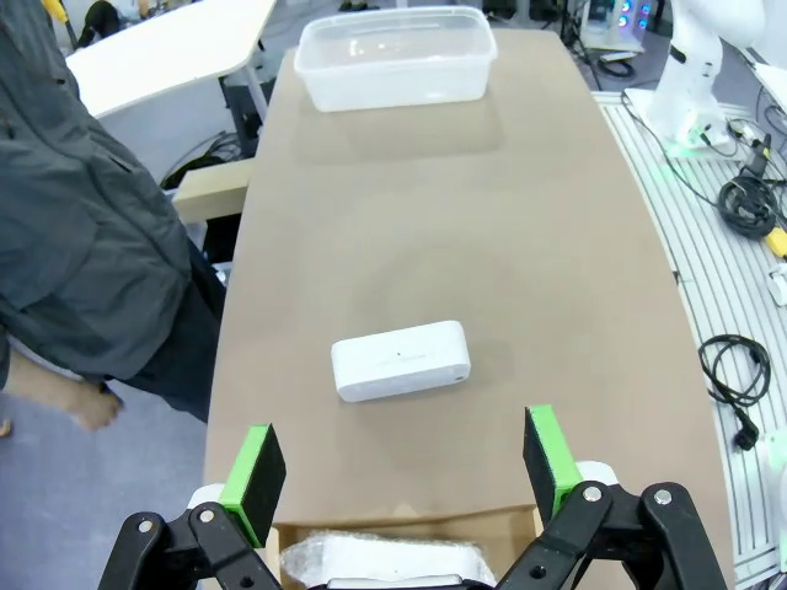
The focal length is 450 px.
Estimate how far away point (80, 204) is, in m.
0.466
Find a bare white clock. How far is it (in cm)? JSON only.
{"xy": [402, 359], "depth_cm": 42.6}
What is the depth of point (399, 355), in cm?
42.8
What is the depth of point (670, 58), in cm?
69.6
